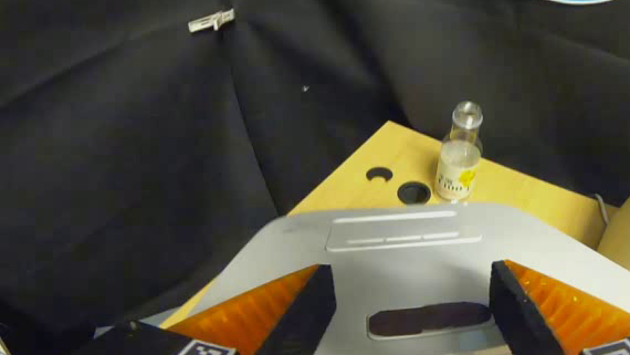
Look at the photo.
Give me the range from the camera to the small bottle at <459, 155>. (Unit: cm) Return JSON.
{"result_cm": 45.2}
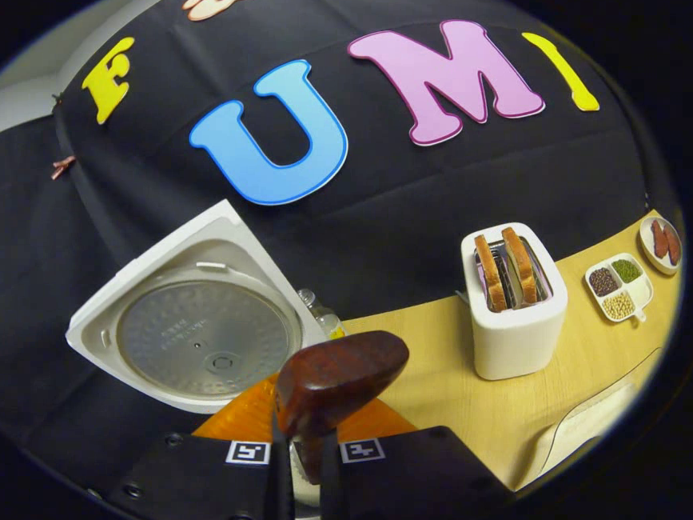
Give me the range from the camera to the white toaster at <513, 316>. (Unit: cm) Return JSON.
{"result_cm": 23.5}
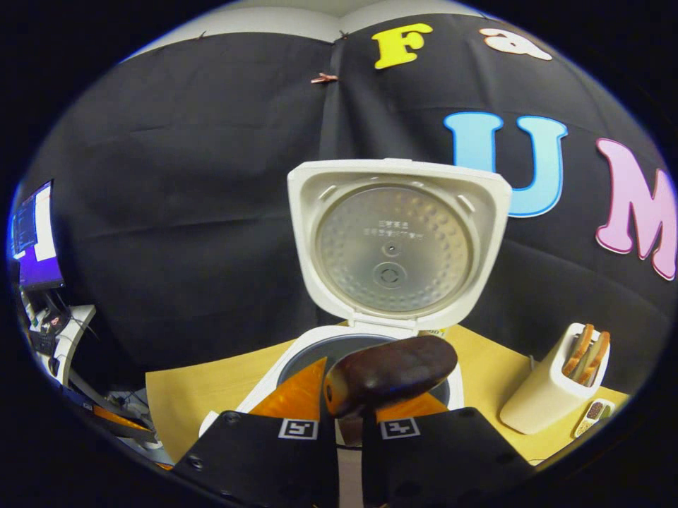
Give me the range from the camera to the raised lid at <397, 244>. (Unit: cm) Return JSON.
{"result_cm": 24.1}
